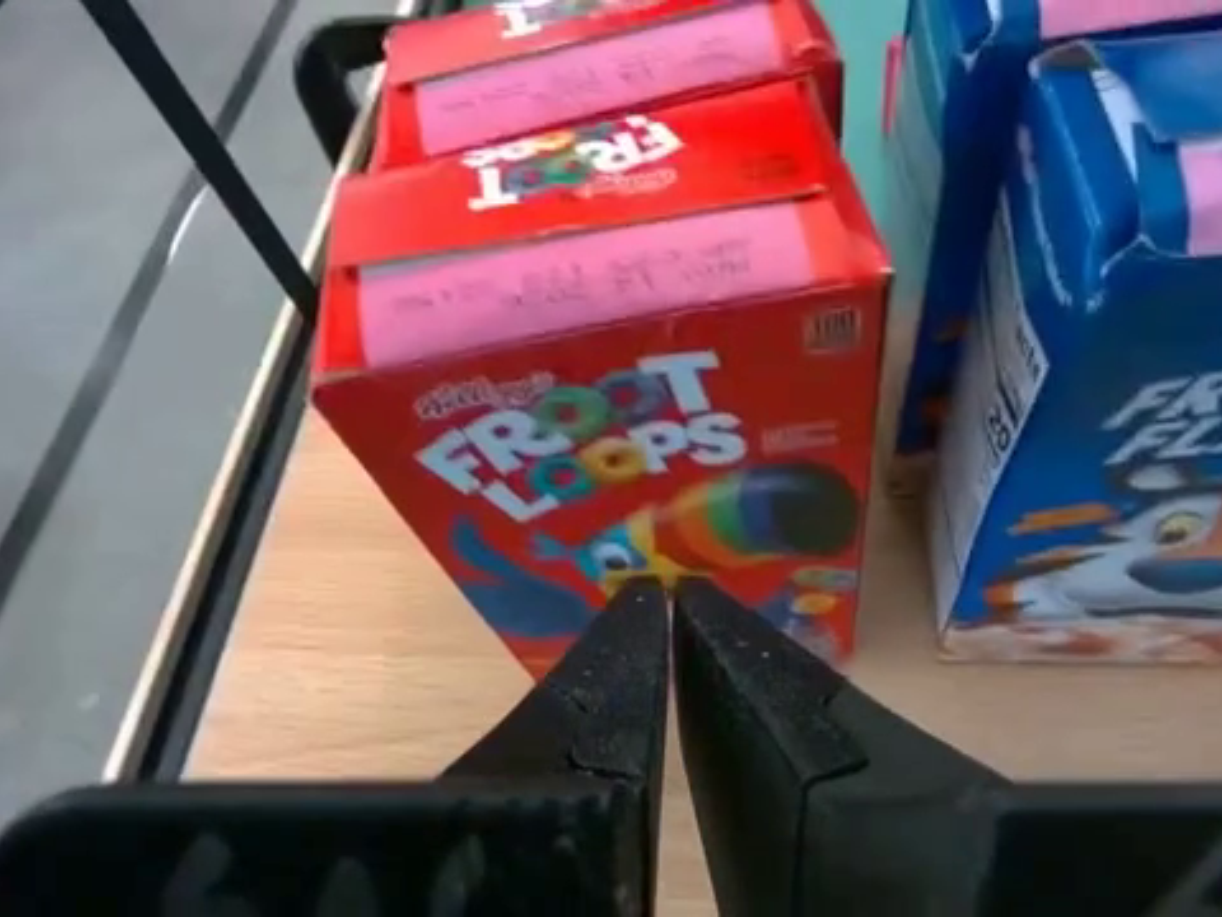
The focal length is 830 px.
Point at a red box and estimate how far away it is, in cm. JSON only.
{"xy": [515, 67], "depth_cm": 12.6}
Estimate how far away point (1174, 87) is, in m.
0.094
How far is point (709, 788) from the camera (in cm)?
8.3
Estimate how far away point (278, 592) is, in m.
0.233
